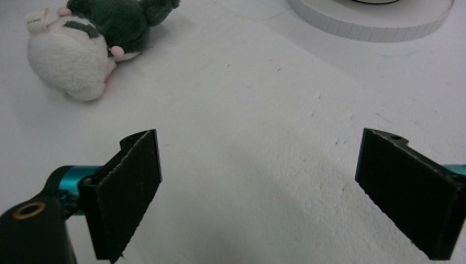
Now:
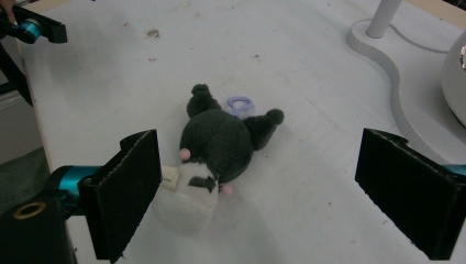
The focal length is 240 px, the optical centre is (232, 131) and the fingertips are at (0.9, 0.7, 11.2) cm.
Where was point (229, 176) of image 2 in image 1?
[120, 41]
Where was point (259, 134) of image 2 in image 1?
[151, 6]
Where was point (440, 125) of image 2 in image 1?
[335, 2]
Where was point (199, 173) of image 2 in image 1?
[77, 20]
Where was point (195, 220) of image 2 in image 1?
[72, 56]
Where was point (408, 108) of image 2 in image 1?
out of view
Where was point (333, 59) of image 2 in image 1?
out of view
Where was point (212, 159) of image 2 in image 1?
[95, 17]
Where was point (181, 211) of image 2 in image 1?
[54, 47]
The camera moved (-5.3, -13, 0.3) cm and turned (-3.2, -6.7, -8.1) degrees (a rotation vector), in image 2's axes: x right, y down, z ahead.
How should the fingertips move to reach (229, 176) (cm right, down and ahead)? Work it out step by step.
Same point in image 1: (120, 41)
Lens distortion: small
With the camera's turn undone = (120, 41) rotated by (3.2, 6.7, 8.1) degrees = (164, 17)
Disparity in y = 17 − 176 = -159 px
Pixels from centre = 17 − 131 = -114 px
Depth = (focal length × move down − pixels from centre × move ahead) / disparity = (240 × (-13) − (-114) × 0.3) / (-159) = (-3120 − (-34.2)) / (-159) = -3085.8 / (-159) = 19.4 cm
Right of the camera = (x − centre x) × depth / focal length = (229 − 232) × 19.4 / 240 = -0.2 cm
Down from the camera = (y − centre y) × depth / focal length = (176 − 131) × 19.4 / 240 = 3.6 cm
From the fingertips = (right, down, depth) − fingertips = (-0.2, 3.6, 19.4) − (0.9, 0.7, 11.2) = (-1.1, 2.9, 8.2) cm
Between the fingers? no
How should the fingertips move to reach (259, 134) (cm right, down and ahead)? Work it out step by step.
Same point in image 1: (151, 6)
Lens distortion: small
With the camera's turn undone = (151, 6) rotated by (3.2, 6.7, 8.1) degrees = (198, -16)
Disparity in y = -16 − 134 = -150 px
Pixels from centre = -16 − 131 = -147 px
Depth = (focal length × move down − pixels from centre × move ahead) / disparity = (240 × (-13) − (-147) × 0.3) / (-150) = (-3120 − (-44.1)) / (-150) = -3075.9 / (-150) = 20.5 cm
Right of the camera = (x − centre x) × depth / focal length = (259 − 232) × 20.5 / 240 = 2.3 cm
Down from the camera = (y − centre y) × depth / focal length = (134 − 131) × 20.5 / 240 = 0.3 cm
From the fingertips = (right, down, depth) − fingertips = (2.3, 0.3, 20.5) − (0.9, 0.7, 11.2) = (1.4, -0.4, 9.3) cm
Between the fingers? no
